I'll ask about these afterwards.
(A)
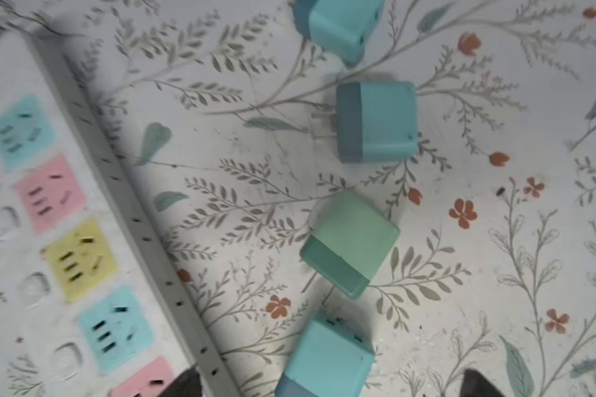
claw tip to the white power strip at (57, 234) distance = 18.1 cm.
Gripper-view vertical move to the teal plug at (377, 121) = Up.
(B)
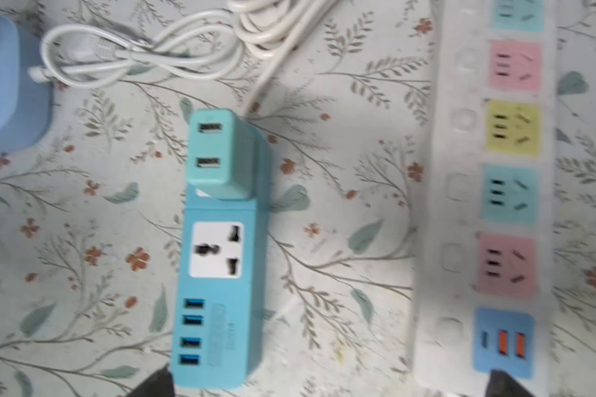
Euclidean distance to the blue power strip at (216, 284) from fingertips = 12.9 cm.
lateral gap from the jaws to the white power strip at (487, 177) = 10.2 cm right.
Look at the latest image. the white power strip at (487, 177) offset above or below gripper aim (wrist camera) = 1.3 cm up.
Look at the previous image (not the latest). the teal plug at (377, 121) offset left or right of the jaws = 2.8 cm right.
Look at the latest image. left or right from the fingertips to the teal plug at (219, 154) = Left.
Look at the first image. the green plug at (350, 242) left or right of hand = Right.
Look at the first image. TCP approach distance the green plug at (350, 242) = 8.5 cm.
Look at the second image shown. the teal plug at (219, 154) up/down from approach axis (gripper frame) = 3.5 cm up.
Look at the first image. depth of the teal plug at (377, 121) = 18.0 cm.
